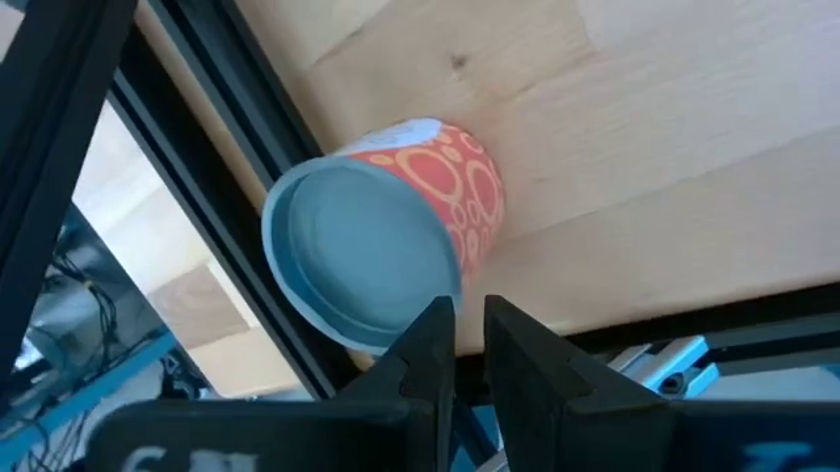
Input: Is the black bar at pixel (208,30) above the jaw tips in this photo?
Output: Yes.
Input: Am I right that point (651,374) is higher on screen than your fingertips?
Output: No.
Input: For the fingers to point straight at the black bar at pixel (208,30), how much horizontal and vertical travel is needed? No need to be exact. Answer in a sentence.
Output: Move 10 cm left and 8 cm up to align with the black bar at pixel (208,30).
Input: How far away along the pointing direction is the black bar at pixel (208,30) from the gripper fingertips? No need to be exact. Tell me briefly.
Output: Something like 9 cm.
